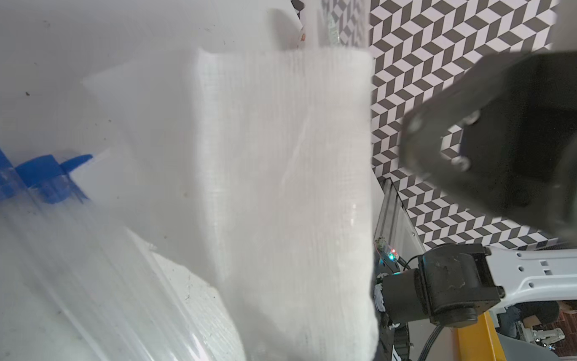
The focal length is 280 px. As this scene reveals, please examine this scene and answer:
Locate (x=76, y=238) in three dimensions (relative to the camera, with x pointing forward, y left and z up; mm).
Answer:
(160, 107, -28)

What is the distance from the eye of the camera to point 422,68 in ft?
1.648

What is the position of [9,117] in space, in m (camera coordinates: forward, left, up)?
(0.155, 0.135, 0.029)

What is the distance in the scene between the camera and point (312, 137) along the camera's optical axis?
62 millimetres

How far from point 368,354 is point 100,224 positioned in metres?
0.160

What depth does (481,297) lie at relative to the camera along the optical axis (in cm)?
28.5

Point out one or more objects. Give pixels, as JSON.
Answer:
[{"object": "white tissue", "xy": [279, 187]}]

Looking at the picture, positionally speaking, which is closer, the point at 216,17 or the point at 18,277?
the point at 18,277

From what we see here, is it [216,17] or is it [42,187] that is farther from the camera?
[216,17]

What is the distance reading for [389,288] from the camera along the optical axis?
0.360 metres

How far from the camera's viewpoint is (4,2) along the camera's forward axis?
0.554ft

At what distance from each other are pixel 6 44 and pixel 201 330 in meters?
0.183

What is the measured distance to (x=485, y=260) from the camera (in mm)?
302

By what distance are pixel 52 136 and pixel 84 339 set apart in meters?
0.098

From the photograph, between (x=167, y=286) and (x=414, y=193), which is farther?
(x=414, y=193)

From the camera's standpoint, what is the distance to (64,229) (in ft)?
0.517

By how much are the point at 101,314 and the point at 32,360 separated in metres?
0.027

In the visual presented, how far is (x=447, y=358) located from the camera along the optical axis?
512mm
